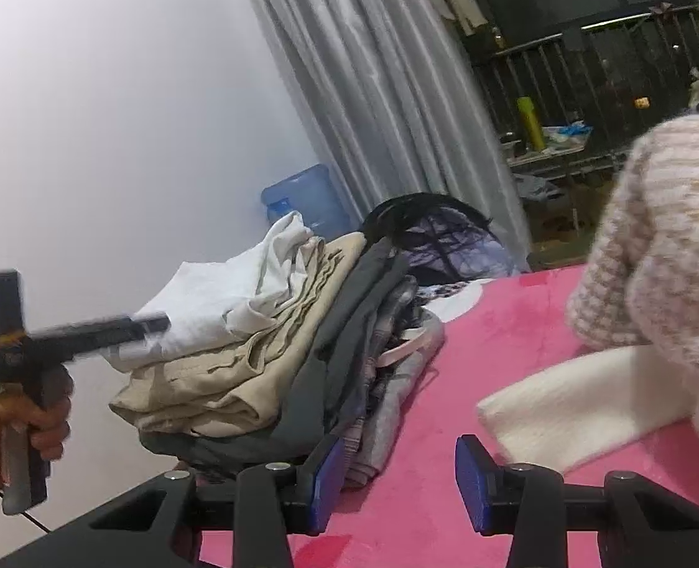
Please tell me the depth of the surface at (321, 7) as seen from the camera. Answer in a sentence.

The depth of the surface at (321, 7) is 132.0 cm.

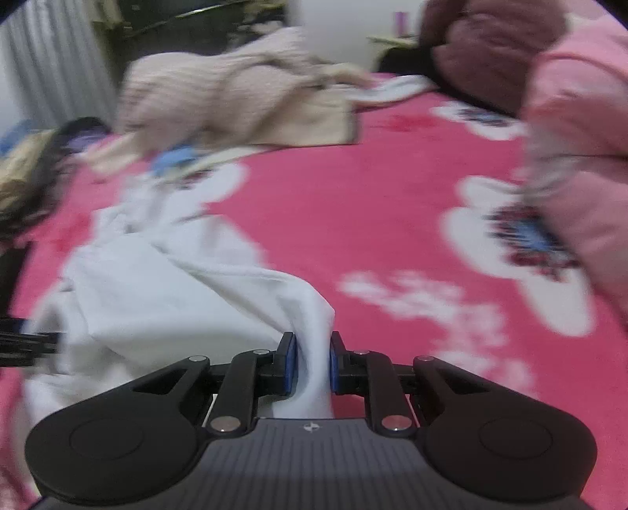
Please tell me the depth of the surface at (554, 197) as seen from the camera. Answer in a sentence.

The depth of the surface at (554, 197) is 21.7 cm.

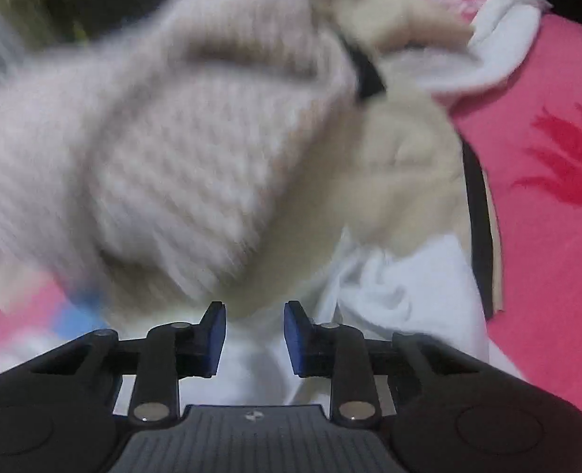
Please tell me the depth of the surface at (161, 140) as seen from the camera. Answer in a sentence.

The depth of the surface at (161, 140) is 14.5 cm.

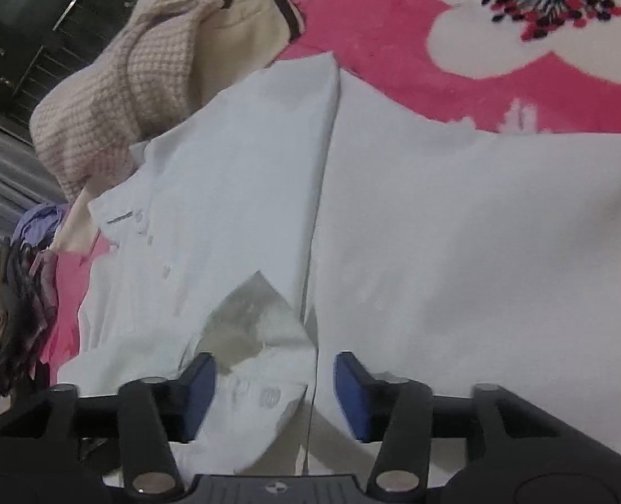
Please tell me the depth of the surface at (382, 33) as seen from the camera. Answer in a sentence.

The depth of the surface at (382, 33) is 30.8 cm.

